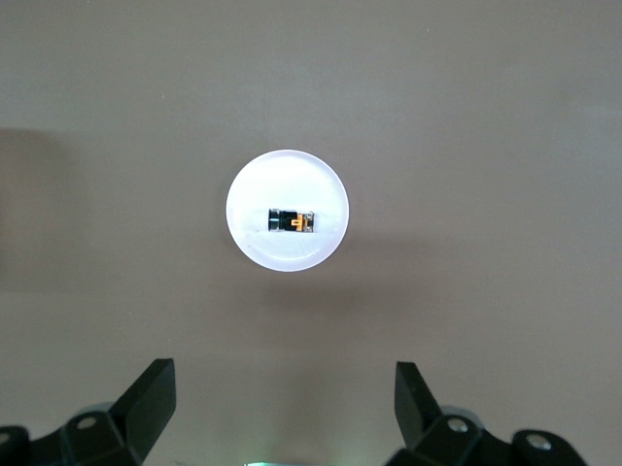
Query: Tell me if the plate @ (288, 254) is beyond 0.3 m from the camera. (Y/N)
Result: Y
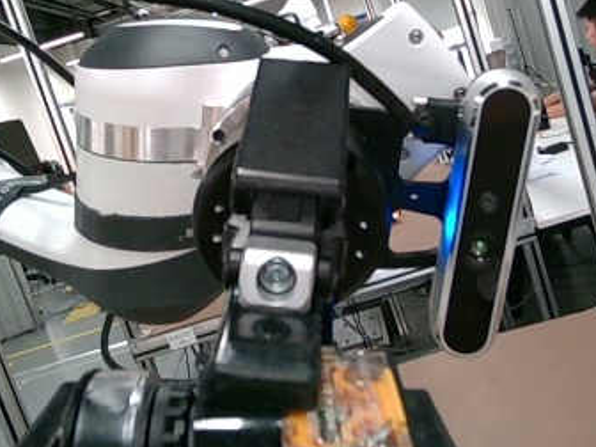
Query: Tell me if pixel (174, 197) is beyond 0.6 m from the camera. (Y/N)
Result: N
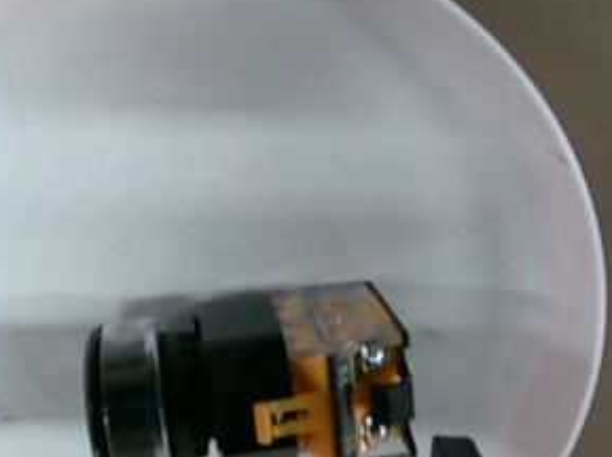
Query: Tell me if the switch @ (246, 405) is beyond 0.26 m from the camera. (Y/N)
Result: N
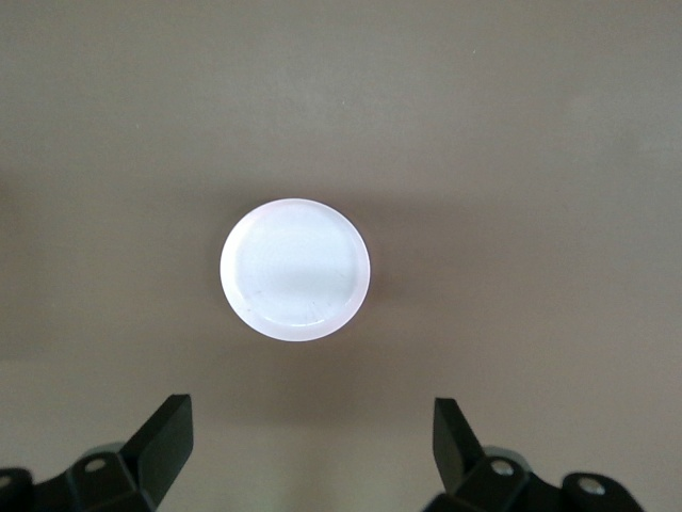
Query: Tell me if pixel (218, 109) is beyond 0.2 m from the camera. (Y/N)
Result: Y
